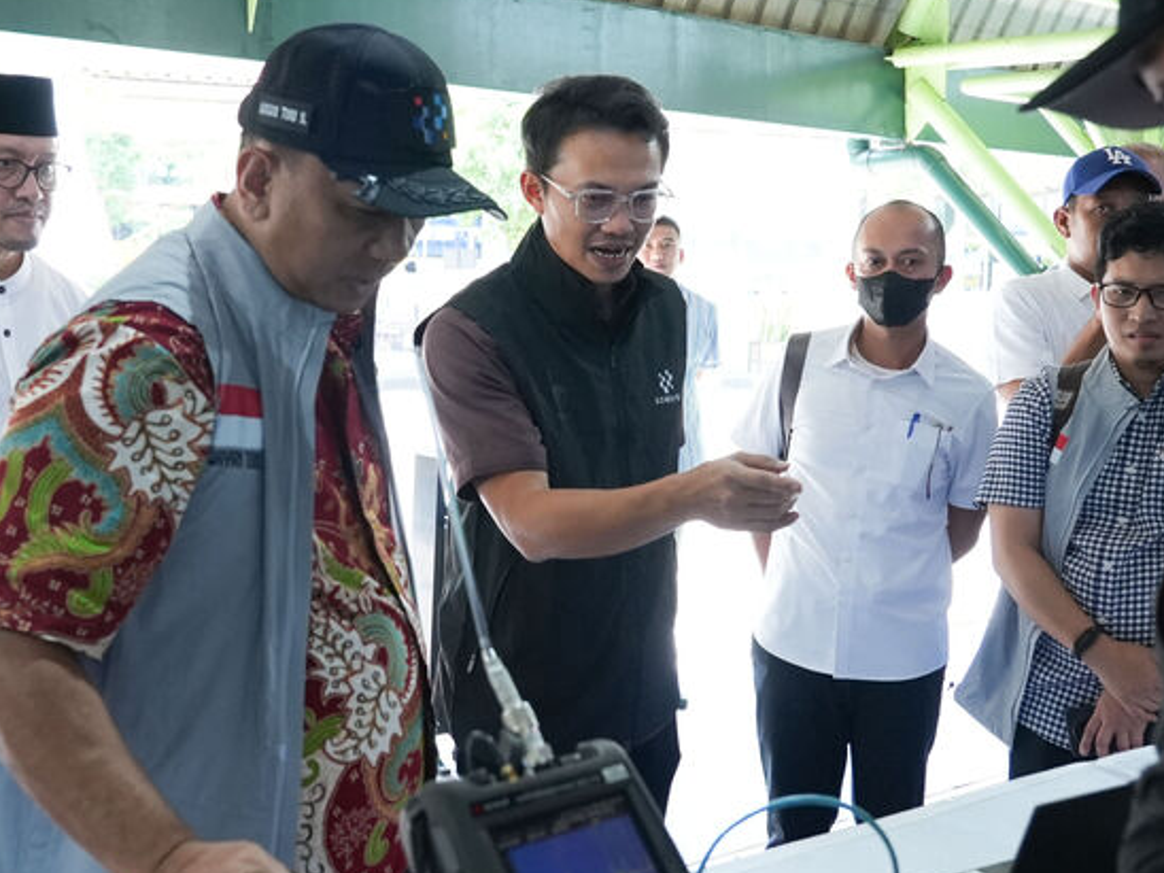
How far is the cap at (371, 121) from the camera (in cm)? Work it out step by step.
Edges: (259, 74), (504, 216)
Real span ≈ 25.6 cm
Span in the image = sqrt((504 - 259)^2 + (216 - 74)^2) = 283 px
Focal length ≈ 1590 px
Distance = focal length * real span / span in the image = 1590 * 25.6 / 283 = 143.8 cm
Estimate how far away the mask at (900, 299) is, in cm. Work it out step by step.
Edges: (856, 290), (935, 290)
Real span ≈ 13.9 cm
Span in the image = 935 - 856 = 79 px
Distance = focal length * real span / span in the image = 1590 * 13.9 / 79 = 279.8 cm
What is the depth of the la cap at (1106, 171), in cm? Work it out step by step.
Edges: (1061, 193), (1163, 185)
Real span ≈ 19.3 cm
Span in the image = sqrt((1163 - 1061)^2 + (193 - 185)^2) = 102 px
Distance = focal length * real span / span in the image = 1590 * 19.3 / 102 = 300.9 cm
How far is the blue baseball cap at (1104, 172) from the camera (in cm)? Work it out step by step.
Edges: (1061, 193), (1163, 185)
Real span ≈ 19.3 cm
Span in the image = sqrt((1163 - 1061)^2 + (193 - 185)^2) = 102 px
Distance = focal length * real span / span in the image = 1590 * 19.3 / 102 = 300.9 cm
